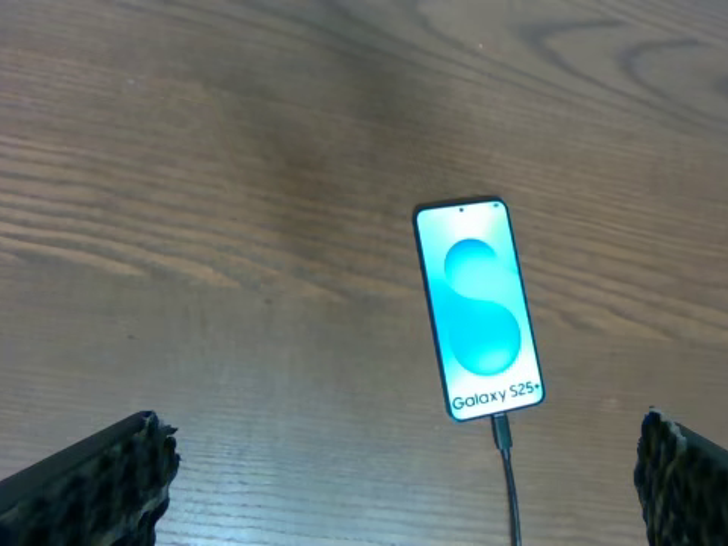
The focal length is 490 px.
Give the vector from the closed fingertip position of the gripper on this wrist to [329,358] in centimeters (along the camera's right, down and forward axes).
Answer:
(-3.1, 2.6, 25.3)

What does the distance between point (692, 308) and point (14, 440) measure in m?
0.50

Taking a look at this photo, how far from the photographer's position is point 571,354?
1.214 ft

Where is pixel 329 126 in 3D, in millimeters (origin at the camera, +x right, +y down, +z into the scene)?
(-25, -110, 374)

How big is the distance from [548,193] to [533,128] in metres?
0.06

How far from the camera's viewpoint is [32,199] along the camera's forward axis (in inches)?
13.41

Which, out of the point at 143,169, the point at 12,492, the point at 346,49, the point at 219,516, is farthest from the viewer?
the point at 346,49

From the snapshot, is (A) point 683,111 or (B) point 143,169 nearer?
(B) point 143,169

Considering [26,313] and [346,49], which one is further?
[346,49]

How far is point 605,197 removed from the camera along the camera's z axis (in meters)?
0.40

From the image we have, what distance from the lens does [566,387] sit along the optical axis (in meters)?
0.36

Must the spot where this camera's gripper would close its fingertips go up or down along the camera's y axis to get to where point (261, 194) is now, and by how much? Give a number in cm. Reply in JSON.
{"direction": "up", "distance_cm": 8.9}

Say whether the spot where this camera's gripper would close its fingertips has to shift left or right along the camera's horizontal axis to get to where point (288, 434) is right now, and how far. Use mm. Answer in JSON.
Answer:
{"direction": "left", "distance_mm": 58}

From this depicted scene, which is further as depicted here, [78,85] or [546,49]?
[546,49]

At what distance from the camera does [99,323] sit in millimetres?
333

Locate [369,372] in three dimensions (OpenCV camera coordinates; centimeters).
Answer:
(0.5, 7.0, 34.9)

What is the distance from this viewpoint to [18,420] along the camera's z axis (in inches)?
12.58

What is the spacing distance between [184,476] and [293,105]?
267 mm

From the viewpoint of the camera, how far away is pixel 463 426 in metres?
0.35

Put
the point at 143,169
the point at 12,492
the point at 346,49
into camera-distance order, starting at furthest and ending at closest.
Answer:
the point at 346,49
the point at 143,169
the point at 12,492

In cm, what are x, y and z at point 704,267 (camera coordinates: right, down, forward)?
(29.4, -0.5, 39.8)

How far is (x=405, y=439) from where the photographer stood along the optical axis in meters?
0.34

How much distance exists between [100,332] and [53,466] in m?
0.28

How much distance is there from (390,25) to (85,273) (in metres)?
0.29

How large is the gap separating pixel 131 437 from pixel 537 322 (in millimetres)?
334

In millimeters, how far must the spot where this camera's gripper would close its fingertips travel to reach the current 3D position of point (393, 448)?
264

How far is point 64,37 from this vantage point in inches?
14.18
